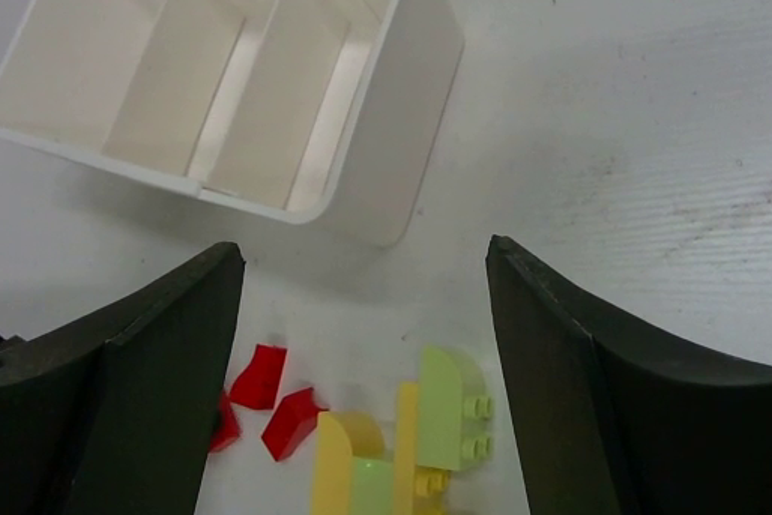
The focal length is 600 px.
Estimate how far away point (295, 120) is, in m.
0.330
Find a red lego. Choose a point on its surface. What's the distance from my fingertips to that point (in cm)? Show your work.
Where the fingertips would meet: at (363, 252), depth ≈ 14.9 cm
Red lego: at (293, 422), depth ≈ 28.4 cm
Ahead = object depth − fingertip depth = 28.4 − 14.9 = 13.5 cm
Right of the fingertips ≈ -3.8 cm
Down from the fingertips ≈ 10.0 cm
Straight-line distance = √(ahead² + right² + down²) = √(13.5² + (-3.8)² + 10.0²) = 17.2 cm
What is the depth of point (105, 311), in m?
0.099
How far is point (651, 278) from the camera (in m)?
0.248
